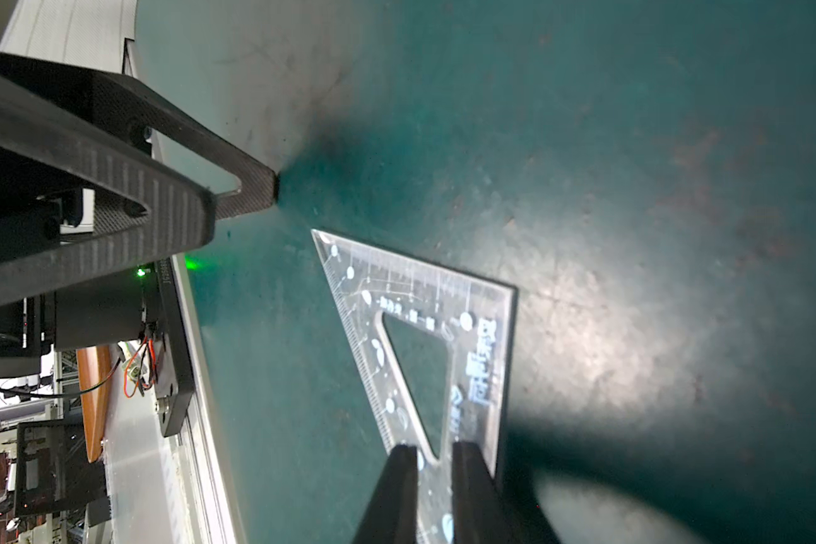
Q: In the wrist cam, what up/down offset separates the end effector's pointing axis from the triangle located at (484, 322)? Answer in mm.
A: 27 millimetres up.
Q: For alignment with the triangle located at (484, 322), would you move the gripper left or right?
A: Right.
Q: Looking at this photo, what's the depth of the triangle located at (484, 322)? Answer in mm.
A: Around 98 millimetres.
